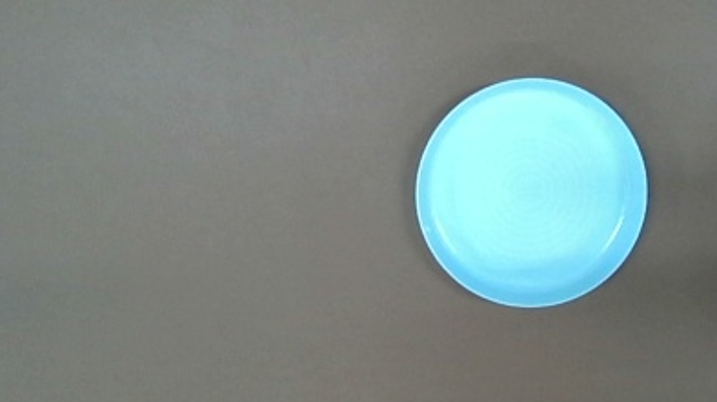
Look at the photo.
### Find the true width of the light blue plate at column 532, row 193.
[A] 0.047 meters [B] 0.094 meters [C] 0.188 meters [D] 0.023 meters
C

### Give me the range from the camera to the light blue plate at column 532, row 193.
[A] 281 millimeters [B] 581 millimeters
B

